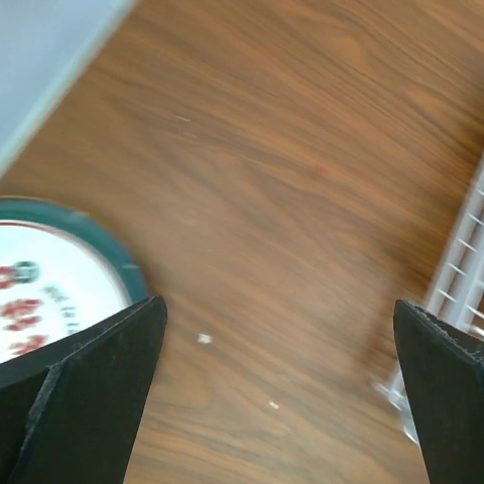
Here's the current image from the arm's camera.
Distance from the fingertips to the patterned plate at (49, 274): 10.3 in.
